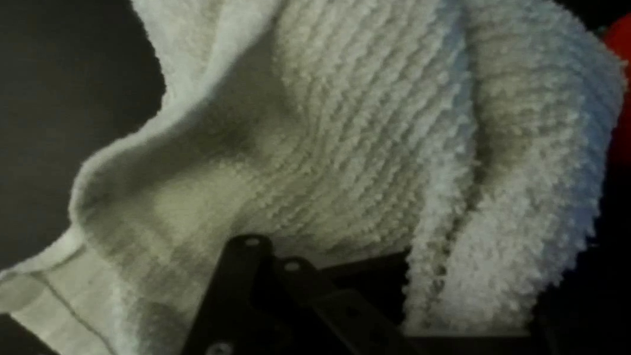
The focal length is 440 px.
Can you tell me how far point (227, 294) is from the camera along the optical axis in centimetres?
10.3

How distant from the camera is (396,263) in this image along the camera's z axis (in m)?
0.116

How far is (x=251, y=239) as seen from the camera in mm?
124

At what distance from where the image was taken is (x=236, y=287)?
105mm

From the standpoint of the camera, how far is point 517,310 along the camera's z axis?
0.315ft

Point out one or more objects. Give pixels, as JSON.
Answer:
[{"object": "towel", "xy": [367, 106]}]

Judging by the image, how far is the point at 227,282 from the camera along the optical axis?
10.8 cm

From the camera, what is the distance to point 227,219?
0.421 feet
